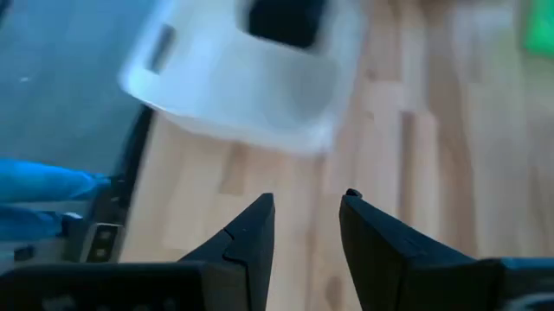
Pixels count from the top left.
**Next: the surface at (285, 272) or the surface at (302, 50), which is closer to the camera?**
surface at (285, 272)

**Report the depth difference of the surface at (38, 233) with respect to the surface at (199, 60). Report lengths in cm. Leave out the unit.**
63.3

**depth from camera for the surface at (399, 196)
Report lengths in cm. Leave out the unit.**
32.6

